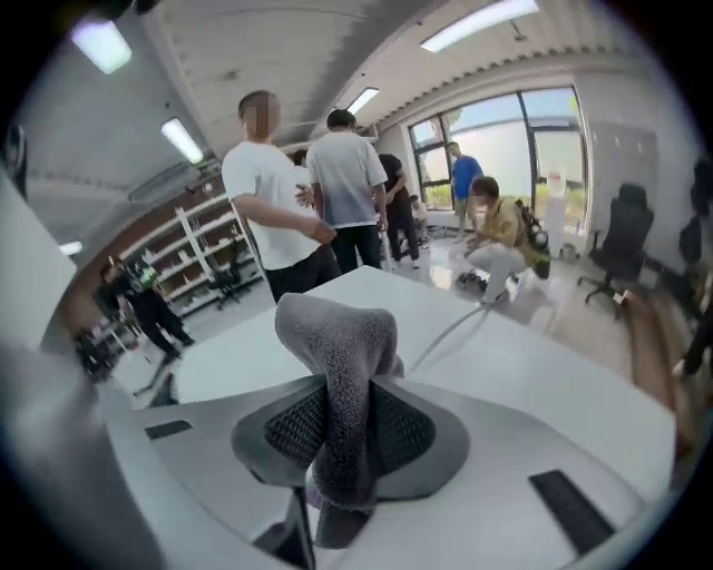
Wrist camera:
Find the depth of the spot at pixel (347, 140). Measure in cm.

It's roughly 89.9cm from the lens.

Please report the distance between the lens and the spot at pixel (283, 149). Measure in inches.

It's roughly 107.4in from the lens.

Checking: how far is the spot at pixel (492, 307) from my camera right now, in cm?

I'd estimate 124.0cm.

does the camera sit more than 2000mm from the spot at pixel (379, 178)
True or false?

False

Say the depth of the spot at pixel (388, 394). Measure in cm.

Estimated at 7.7cm.

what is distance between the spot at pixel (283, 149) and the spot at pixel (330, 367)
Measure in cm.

approx 424.3cm

